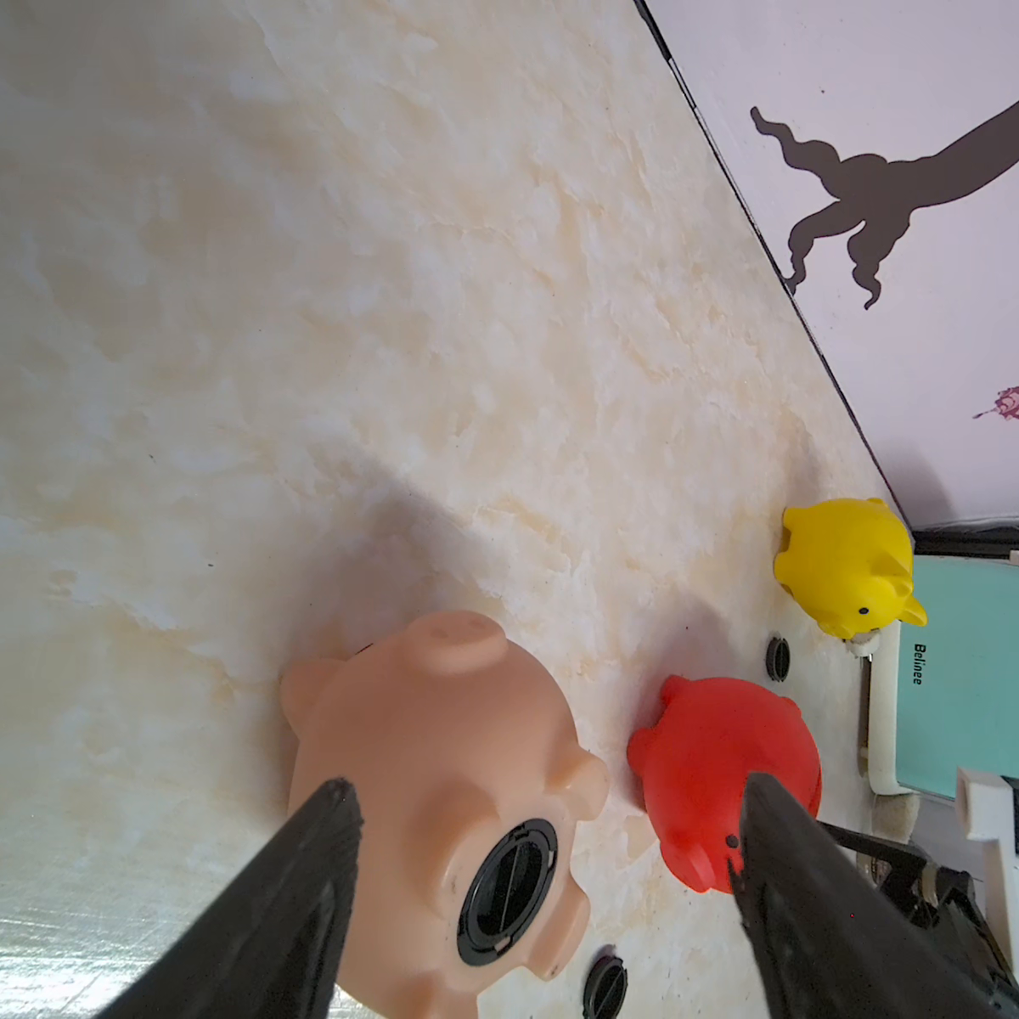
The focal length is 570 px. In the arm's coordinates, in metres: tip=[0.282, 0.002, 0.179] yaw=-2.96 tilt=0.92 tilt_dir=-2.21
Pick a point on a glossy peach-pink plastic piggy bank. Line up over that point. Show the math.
Glossy peach-pink plastic piggy bank: at (437, 719)
Spot straight below the gripper: (236, 666)
Gap right in the image ≈ 0.033 m
Gap up in the image ≈ -0.007 m
Image right, in the arm's axes = (cos(yaw), sin(yaw)) = (cos(-2.96), sin(-2.96)) = (-0.984, -0.181)
Image up, in the arm's axes = (-sin(yaw), cos(yaw)) = (0.181, -0.984)
Move = gap right × image right + gap up × image up = 0.033 × (-0.984, -0.181) + (-0.007) × (0.181, -0.984) = (-0.034, 0.001) m
Goal = tip + move = (0.282, 0.002) + (-0.034, 0.001) = (0.248, 0.003) m
Distance to move = √((-0.034)² + 0.001²) = 0.034 m
Lined up before the move (within 0.02 m)? 0.034 ≥ 0.02, so no
